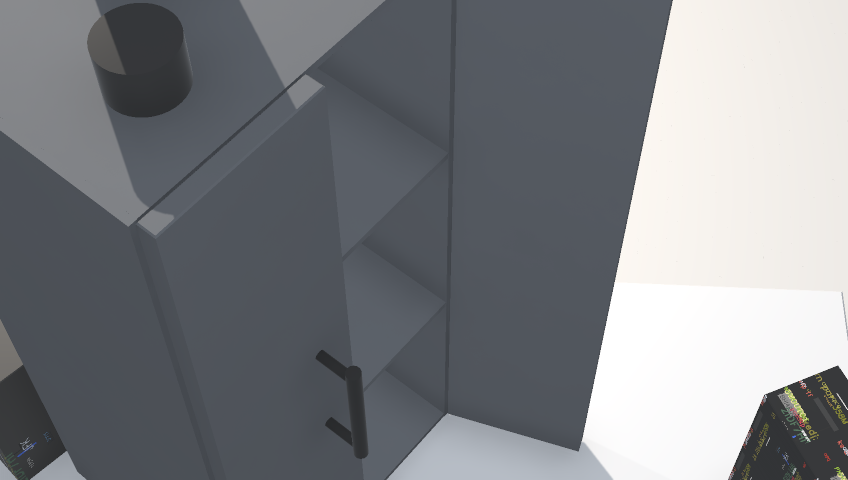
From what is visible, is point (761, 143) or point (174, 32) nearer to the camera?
point (174, 32)

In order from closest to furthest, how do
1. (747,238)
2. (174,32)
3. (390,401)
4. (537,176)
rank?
(174,32) → (537,176) → (390,401) → (747,238)

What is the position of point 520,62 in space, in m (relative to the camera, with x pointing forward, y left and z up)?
(0.849, -0.059, 0.108)

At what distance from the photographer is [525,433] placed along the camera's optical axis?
1.25m

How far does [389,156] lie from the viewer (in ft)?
3.09

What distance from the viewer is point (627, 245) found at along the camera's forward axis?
7.025ft

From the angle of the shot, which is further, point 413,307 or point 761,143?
point 761,143

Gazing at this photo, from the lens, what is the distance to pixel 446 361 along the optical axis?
3.898 ft

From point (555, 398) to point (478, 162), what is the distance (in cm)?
31.1

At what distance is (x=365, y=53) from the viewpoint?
3.043ft

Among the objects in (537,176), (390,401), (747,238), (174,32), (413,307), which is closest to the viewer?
(174,32)

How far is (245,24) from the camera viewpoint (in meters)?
0.75

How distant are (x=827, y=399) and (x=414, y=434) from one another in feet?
1.25

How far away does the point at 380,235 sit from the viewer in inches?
43.41

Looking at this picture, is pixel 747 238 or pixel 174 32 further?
pixel 747 238

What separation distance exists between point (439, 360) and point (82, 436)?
30.1 cm

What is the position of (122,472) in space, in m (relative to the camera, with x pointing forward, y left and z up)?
(1.105, 0.239, -0.184)

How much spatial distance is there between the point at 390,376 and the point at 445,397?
0.228 feet

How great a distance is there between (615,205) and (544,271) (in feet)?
0.36

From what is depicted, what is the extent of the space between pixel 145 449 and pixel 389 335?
0.692ft

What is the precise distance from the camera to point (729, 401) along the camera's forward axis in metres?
1.28

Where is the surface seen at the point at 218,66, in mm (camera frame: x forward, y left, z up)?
(731, 108, 91)

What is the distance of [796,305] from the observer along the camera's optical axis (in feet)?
4.38
